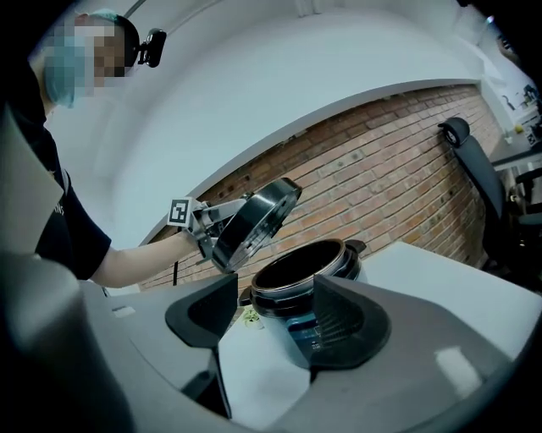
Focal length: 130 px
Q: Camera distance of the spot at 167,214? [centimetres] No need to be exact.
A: 71
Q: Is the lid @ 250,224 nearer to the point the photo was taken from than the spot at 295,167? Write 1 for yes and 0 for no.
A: 1
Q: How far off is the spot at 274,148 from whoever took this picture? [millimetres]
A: 632
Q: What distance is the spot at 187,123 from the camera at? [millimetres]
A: 676
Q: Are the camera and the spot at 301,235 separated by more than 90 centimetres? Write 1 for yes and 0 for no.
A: 0
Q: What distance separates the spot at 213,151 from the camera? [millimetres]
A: 586
